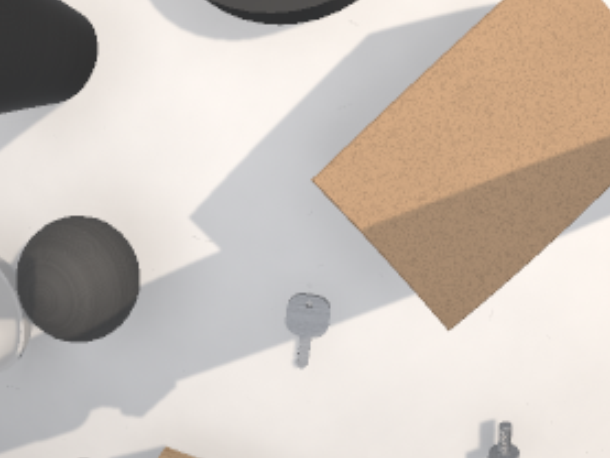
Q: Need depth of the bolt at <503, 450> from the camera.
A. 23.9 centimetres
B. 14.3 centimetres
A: A. 23.9 centimetres
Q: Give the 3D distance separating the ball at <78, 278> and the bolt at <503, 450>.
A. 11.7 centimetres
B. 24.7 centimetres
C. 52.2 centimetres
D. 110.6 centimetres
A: B. 24.7 centimetres
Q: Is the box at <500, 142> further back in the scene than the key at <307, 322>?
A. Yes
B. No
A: B. No
